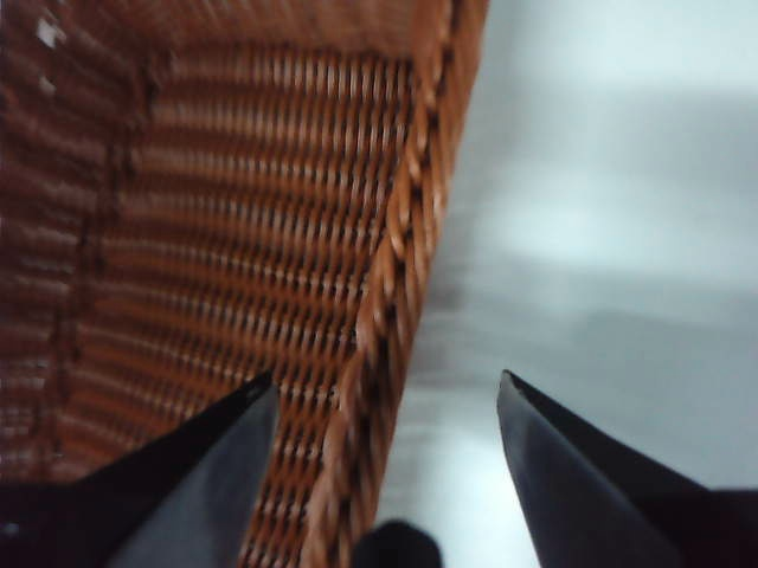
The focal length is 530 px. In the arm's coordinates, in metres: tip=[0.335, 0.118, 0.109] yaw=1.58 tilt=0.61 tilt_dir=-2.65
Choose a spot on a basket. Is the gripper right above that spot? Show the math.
Basket: at (227, 168)
Going straight down, the gripper lands at: (457, 396)
Offset right in the picture ≈ -0.094 m
Offset up in the picture ≈ 0.094 m
Picture right, in the arm's axes = (cos(yaw), sin(yaw)) = (cos(1.58), sin(1.58)) = (-0.009, 1.000)
Picture up, in the arm's axes = (-sin(yaw), cos(yaw)) = (-1.000, -0.009)
Move = offset right * picture right + offset up * picture up = -0.094 * (-0.009, 1.000) + 0.094 * (-1.000, -0.009) = (-0.093, -0.095) m
New position = tip + move = (0.335, 0.118) + (-0.093, -0.095) = (0.242, 0.023) m
Length of the move = sqrt((-0.093)^2 + (-0.095)^2) = 0.133 m
Lined up (within 0.02 m)? 0.133 >= 0.02, so no
